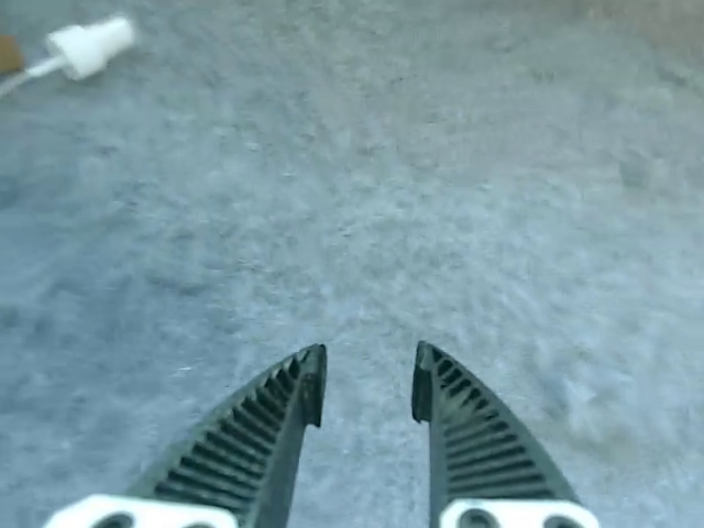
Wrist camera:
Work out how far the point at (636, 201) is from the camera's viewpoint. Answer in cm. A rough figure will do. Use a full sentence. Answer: The camera depth at the point at (636, 201) is 29 cm.
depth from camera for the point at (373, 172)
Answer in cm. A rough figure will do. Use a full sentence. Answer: From the lens, the point at (373, 172) is about 27 cm away.
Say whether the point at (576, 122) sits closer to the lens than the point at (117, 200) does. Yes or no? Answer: no
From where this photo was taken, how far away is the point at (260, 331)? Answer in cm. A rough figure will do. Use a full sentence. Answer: The point at (260, 331) sits 22 cm from the camera.
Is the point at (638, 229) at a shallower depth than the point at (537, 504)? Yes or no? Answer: no
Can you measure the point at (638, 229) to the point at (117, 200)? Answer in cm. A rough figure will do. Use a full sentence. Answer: The real-world distance between the point at (638, 229) and the point at (117, 200) is approximately 27 cm.
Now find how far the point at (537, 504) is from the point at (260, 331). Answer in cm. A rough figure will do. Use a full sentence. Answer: Between the point at (260, 331) and the point at (537, 504), the distance is 17 cm.
